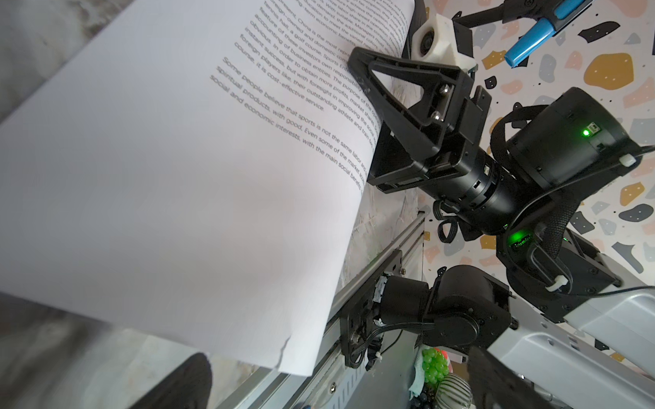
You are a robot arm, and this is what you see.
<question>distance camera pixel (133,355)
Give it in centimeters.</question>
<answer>Looks like 11.0 cm.</answer>
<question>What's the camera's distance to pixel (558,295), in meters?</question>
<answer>It's about 0.213 m away.</answer>
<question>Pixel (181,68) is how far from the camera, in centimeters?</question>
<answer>I'd say 11.7 cm.</answer>
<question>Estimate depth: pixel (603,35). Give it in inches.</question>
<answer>16.7 in.</answer>
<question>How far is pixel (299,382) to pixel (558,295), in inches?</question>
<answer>It's about 9.1 in.</answer>
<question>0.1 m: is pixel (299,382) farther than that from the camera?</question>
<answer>Yes.</answer>
